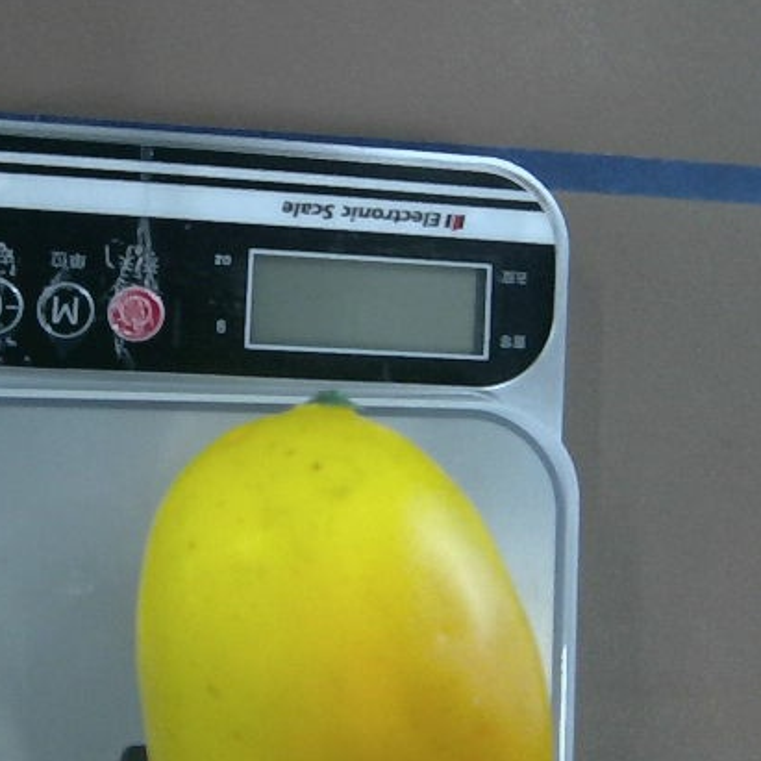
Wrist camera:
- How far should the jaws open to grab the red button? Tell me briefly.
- roughly 1.1 cm
